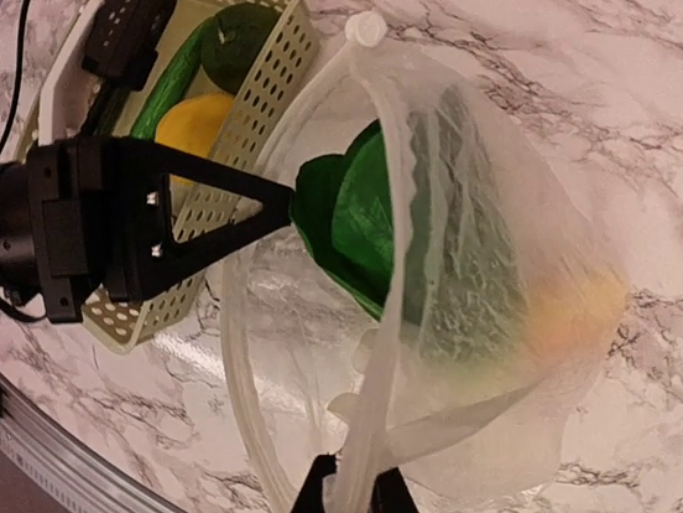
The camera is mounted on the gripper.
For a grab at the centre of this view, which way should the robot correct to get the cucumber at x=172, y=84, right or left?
left
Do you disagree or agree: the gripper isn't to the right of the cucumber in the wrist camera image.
disagree
